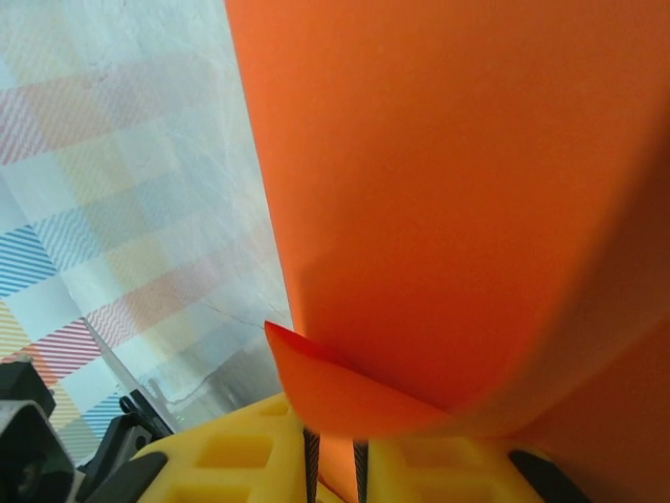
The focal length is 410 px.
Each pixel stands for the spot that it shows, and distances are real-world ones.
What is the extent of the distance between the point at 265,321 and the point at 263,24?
70 millimetres

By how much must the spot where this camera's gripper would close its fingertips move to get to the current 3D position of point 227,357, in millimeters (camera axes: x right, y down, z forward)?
(-42, 6, 70)

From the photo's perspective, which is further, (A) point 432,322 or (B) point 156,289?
(B) point 156,289

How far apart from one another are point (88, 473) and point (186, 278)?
0.269 ft

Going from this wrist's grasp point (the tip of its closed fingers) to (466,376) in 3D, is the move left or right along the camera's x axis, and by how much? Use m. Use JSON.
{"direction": "right", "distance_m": 0.020}

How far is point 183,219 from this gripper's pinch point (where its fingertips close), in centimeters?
7.3

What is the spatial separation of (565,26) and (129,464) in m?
0.076

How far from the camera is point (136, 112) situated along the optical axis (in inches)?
4.52

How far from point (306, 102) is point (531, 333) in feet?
0.147

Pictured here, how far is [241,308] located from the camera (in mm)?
127

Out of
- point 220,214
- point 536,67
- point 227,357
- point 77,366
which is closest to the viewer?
point 536,67

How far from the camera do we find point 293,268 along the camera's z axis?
0.086 meters

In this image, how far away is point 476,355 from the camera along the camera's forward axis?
0.060 m

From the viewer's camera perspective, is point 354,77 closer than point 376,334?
Yes

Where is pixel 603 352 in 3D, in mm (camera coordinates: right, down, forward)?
(31, 11, 47)

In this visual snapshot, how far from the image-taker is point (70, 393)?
695mm

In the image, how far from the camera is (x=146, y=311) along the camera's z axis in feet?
0.793

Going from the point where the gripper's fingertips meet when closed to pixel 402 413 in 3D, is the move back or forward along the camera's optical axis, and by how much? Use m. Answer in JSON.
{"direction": "back", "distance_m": 0.018}

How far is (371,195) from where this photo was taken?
0.061 metres

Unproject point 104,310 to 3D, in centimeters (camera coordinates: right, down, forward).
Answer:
(-21.9, 5.6, 39.6)

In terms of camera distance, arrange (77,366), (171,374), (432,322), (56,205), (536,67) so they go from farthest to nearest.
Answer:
(77,366) → (56,205) → (171,374) → (432,322) → (536,67)

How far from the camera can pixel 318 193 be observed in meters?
0.069

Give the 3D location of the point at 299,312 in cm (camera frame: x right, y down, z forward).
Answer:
(-0.7, 1.3, 9.3)

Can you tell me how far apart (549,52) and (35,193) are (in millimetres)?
435

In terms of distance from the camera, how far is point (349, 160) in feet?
0.199

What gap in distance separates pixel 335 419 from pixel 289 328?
0.041 m

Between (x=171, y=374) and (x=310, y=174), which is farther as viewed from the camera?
(x=171, y=374)
